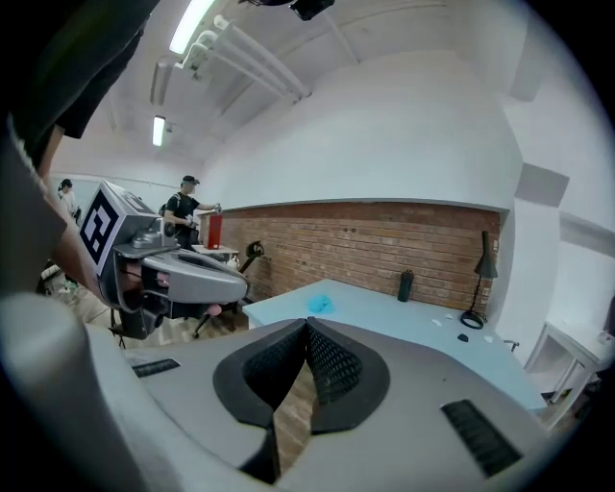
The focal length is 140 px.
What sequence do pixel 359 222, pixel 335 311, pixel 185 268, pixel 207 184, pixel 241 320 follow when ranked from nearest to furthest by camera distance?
1. pixel 185 268
2. pixel 335 311
3. pixel 359 222
4. pixel 241 320
5. pixel 207 184

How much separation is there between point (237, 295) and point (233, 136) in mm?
3267

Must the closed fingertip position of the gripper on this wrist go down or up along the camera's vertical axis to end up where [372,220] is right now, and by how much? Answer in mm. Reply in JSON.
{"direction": "up", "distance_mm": 240}

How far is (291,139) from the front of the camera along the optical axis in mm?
1342

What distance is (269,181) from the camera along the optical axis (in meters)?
1.514

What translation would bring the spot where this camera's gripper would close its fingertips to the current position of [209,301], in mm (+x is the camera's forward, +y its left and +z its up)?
(25, 98, -6)

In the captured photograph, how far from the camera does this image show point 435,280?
764mm

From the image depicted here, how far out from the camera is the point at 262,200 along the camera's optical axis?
5.163 feet

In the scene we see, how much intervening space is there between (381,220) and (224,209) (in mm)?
2303

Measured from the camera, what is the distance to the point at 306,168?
48.35 inches

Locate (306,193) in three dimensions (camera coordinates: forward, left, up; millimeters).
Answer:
(1224, 20, 453)

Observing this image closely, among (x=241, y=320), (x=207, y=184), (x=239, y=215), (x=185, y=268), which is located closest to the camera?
(x=185, y=268)

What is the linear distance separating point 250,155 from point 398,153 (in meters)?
1.866

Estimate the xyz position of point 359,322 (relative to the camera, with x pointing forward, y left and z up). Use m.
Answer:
(0.592, -0.233, -0.347)

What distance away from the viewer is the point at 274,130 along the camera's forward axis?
151.9 cm

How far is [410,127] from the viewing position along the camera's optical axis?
0.721 metres

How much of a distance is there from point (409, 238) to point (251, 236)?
1.788m

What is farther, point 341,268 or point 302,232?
point 302,232

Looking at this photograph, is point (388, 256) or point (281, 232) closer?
point (388, 256)

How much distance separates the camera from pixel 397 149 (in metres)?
0.793

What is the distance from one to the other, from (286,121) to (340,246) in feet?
5.179

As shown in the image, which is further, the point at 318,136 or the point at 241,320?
the point at 241,320

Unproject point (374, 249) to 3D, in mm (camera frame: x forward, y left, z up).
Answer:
(1020, -488, -28)

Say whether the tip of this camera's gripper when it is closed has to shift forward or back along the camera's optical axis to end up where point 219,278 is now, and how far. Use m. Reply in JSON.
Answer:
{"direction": "forward", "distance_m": 0.030}

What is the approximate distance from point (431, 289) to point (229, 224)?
2.758 m

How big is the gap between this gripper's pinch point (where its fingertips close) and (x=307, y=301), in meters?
0.707

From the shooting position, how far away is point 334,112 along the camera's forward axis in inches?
41.50
